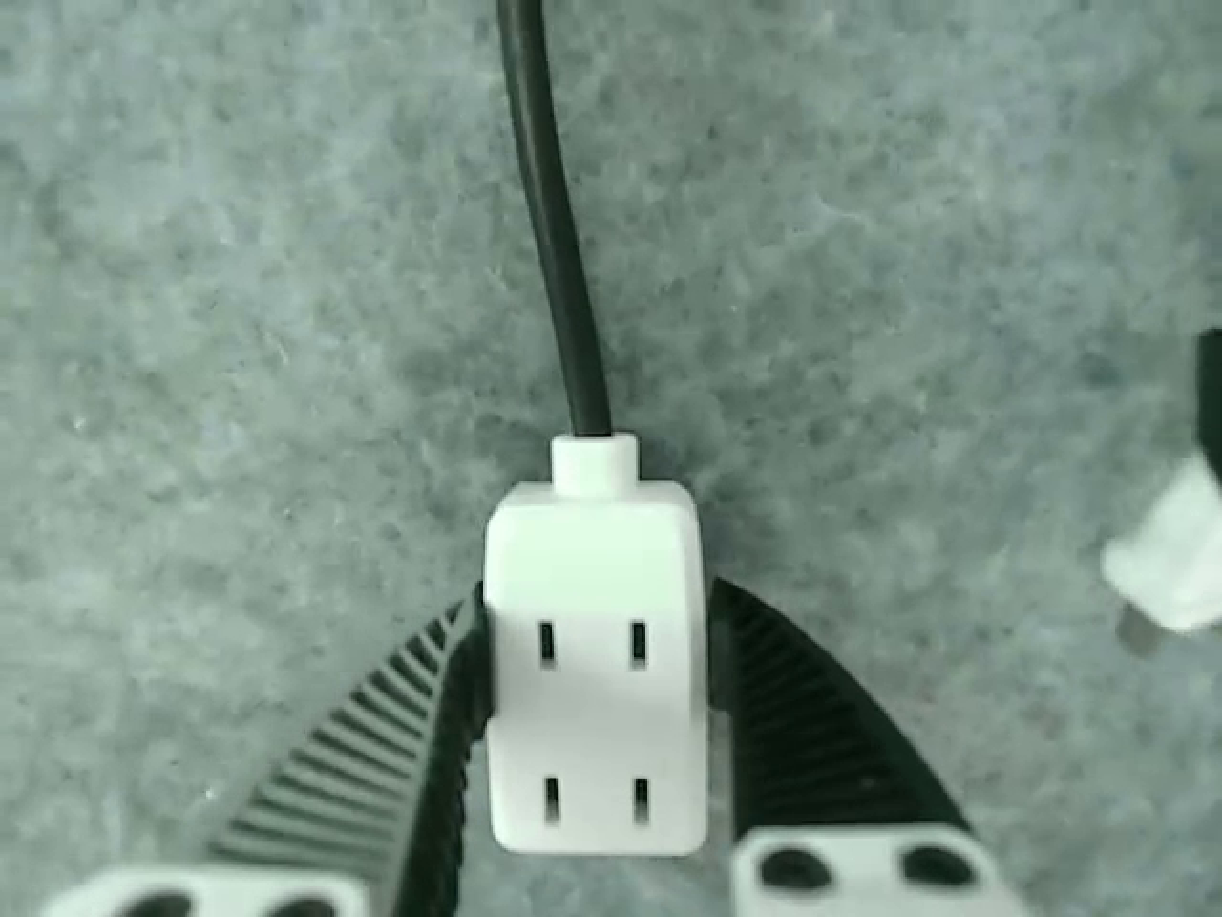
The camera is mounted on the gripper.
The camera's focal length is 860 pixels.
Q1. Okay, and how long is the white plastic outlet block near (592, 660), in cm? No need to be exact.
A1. Somewhere around 6 cm.

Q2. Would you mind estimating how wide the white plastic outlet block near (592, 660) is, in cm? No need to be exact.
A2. 3 cm wide.

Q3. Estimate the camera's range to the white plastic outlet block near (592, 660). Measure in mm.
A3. Its depth is about 108 mm.

